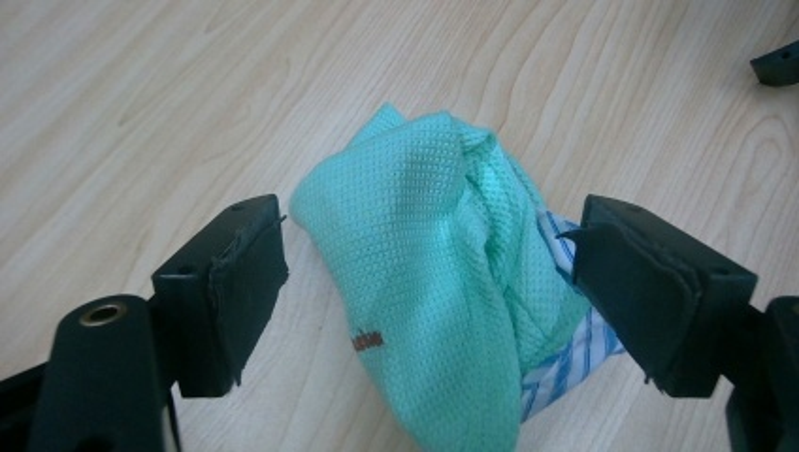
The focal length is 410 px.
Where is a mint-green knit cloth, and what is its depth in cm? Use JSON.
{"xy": [415, 206], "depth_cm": 14.7}
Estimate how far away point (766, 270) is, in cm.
16.8
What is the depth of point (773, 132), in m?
0.189
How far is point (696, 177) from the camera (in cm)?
18.5
